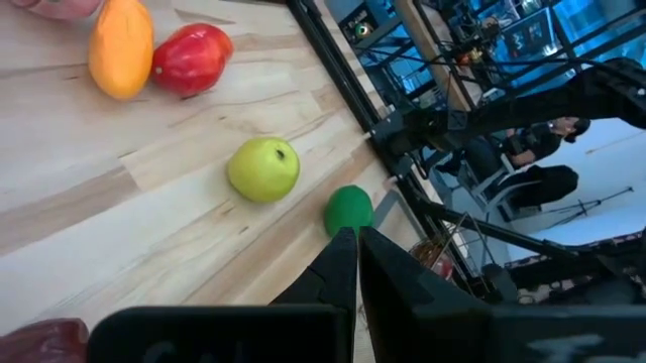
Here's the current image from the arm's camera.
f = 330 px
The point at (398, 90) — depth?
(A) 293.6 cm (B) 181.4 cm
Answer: A
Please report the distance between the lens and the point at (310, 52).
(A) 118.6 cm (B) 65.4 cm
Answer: B
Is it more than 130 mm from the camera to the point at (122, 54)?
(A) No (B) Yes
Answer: B
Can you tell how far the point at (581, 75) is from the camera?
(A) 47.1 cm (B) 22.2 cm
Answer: A
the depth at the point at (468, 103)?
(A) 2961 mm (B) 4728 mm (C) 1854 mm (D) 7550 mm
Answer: C
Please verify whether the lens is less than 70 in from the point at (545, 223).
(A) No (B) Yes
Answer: A
